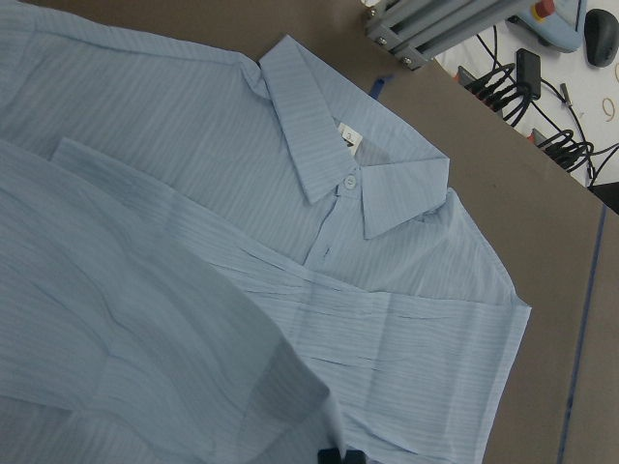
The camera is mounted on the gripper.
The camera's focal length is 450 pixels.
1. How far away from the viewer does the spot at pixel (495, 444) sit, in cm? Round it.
47
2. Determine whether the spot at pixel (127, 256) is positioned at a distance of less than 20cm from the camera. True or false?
False
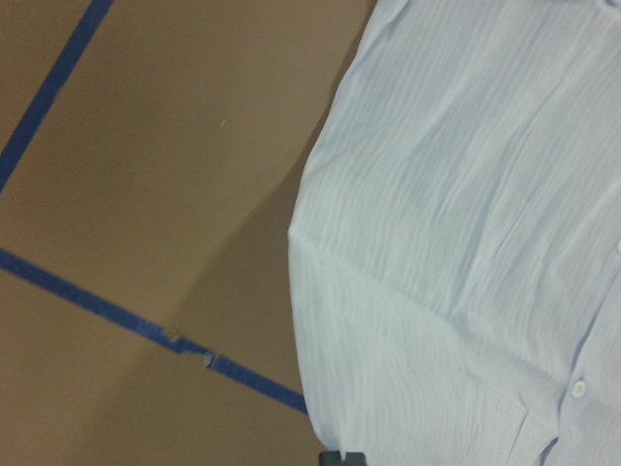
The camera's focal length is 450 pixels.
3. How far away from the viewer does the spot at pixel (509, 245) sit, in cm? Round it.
33
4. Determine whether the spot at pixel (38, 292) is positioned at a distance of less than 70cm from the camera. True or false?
True
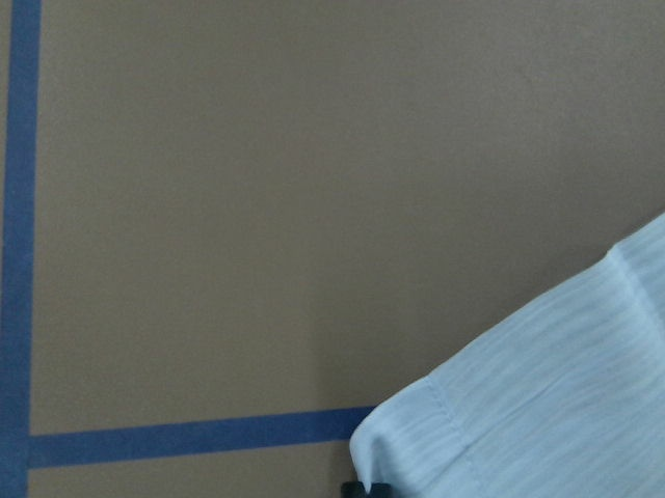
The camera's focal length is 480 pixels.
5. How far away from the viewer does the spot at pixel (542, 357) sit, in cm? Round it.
16
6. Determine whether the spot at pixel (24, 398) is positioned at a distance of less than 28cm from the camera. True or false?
True
